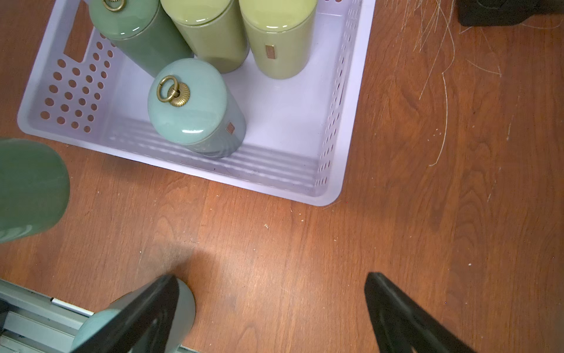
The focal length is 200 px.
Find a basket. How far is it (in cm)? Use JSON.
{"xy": [83, 107], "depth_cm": 25.5}
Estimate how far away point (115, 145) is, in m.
0.281
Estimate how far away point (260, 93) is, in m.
0.269
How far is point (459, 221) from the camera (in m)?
0.231
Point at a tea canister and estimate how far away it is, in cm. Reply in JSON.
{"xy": [279, 22], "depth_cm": 18.4}
